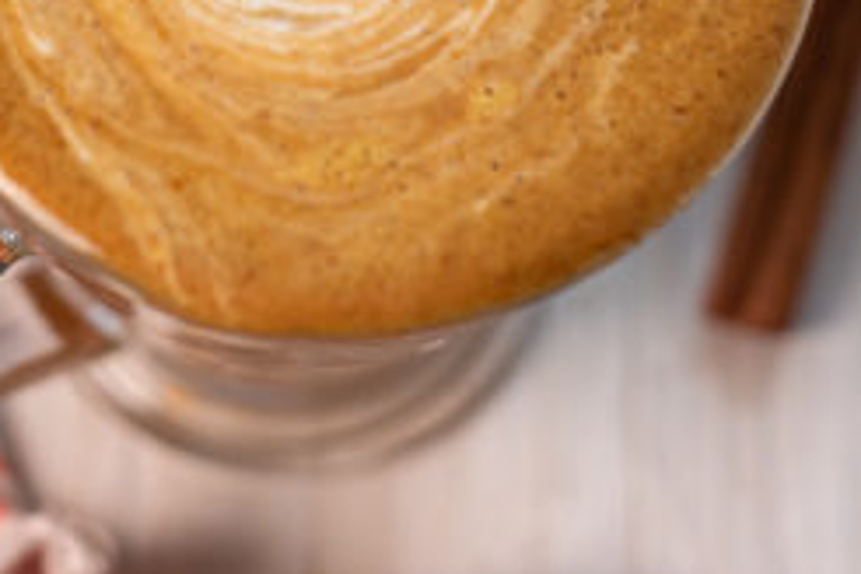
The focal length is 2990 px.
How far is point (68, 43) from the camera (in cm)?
25.8
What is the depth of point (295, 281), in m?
0.255
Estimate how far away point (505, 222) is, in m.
0.256
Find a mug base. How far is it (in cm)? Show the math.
Position in the image: (313, 397)
Endpoints: (96, 397), (505, 376)
Apparent size = sqrt((505 - 96)^2 + (397 - 376)^2) = 410 px
True size: about 4.5 cm
Depth = focal length * true size / apparent size = 2990 * 4.5 / 410 = 32.8 cm
